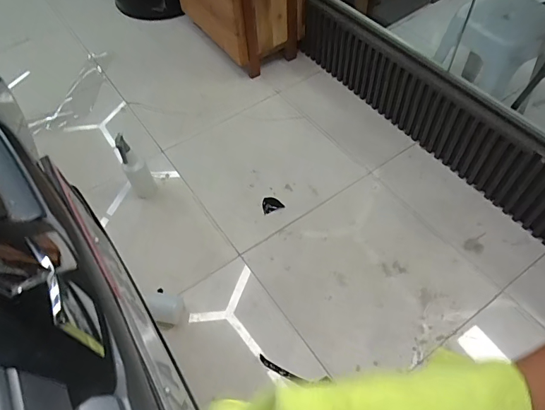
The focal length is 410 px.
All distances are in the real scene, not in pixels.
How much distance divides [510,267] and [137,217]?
4.292 ft

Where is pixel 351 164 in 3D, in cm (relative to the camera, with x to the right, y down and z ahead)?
(31.8, -16.4, 163.8)

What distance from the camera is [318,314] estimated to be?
1.247 metres

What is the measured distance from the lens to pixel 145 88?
6.369 ft

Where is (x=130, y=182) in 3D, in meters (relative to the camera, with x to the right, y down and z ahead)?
(-0.509, -0.082, 1.451)

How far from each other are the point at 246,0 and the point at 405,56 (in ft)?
2.204

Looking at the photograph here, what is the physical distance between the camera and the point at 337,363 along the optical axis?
1.152m

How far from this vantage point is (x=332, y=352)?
3.832ft

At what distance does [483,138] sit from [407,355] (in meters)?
0.725

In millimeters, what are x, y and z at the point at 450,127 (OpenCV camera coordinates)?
(630, -274, 1438)

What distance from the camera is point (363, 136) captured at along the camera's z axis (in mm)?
1748

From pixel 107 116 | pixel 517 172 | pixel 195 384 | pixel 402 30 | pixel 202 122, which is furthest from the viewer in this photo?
pixel 402 30

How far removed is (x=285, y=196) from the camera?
1.506 meters

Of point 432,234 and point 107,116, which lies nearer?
point 432,234

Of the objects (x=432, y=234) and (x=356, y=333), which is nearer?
(x=356, y=333)

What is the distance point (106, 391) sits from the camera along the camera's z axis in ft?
1.092

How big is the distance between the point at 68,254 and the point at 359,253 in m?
1.062

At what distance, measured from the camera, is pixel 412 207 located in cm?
143.7

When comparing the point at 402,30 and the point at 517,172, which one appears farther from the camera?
the point at 402,30

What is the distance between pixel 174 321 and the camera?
1.210 m

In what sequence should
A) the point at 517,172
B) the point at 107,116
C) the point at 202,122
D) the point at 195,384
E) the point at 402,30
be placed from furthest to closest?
the point at 402,30
the point at 107,116
the point at 202,122
the point at 517,172
the point at 195,384

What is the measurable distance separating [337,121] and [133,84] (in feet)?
3.270

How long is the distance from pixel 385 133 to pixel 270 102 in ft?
1.671
